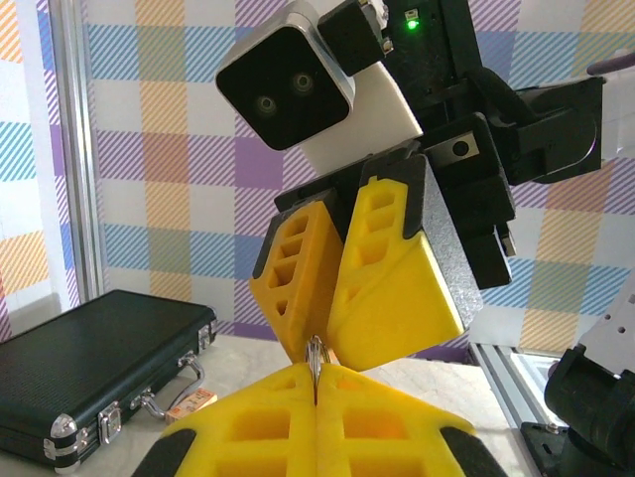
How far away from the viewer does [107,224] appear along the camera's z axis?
0.754m

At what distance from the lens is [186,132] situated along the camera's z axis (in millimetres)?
691

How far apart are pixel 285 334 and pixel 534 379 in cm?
62.5

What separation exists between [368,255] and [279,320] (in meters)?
0.032

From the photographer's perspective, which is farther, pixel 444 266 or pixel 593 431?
pixel 593 431

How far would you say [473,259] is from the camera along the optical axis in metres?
0.158

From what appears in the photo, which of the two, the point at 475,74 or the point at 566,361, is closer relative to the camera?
the point at 475,74

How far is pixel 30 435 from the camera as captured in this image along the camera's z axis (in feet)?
1.230

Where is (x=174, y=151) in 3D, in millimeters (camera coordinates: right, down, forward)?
(-249, -159, 702)

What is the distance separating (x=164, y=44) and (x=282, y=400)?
0.732 metres

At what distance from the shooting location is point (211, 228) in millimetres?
725

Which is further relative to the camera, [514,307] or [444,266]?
[514,307]

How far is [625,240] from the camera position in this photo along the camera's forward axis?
2.046 feet

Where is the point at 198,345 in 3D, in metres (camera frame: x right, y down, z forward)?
(-0.170, 0.159, 0.586)

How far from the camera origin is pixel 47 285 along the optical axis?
0.684 meters

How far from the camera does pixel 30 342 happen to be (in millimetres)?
497

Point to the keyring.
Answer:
[316, 354]

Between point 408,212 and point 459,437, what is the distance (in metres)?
0.065
